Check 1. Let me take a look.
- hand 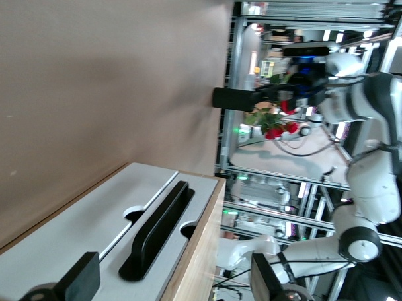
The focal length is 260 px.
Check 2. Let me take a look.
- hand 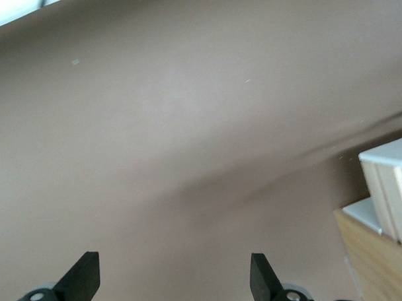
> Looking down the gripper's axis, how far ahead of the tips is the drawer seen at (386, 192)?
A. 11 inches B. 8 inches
B.
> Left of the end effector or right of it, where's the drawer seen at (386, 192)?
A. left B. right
B.
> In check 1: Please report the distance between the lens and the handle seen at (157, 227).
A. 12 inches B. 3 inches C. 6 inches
A.
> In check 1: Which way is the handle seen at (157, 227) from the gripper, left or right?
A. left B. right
A.
